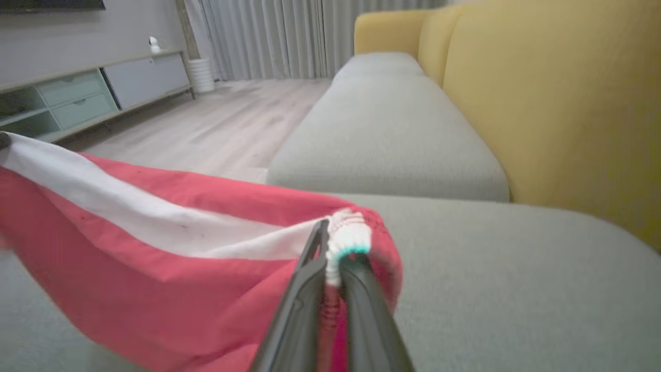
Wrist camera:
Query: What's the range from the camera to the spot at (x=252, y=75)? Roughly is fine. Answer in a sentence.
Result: The estimated depth of the spot at (x=252, y=75) from the camera is 144 inches.
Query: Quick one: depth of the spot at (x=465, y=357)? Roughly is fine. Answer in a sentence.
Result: The depth of the spot at (x=465, y=357) is 8 inches.
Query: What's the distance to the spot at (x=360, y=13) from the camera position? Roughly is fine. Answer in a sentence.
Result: In camera coordinates, the spot at (x=360, y=13) has a depth of 118 inches.
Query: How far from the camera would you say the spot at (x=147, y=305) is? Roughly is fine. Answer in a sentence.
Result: From the viewpoint of this photo, the spot at (x=147, y=305) is 6 inches away.
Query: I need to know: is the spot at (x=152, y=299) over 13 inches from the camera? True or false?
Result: false
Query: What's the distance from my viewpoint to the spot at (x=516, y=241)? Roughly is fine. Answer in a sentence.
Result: From the viewpoint of this photo, the spot at (x=516, y=241) is 13 inches away.
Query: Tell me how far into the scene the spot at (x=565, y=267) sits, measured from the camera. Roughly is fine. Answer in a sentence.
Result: From where the picture was taken, the spot at (x=565, y=267) is about 11 inches away.
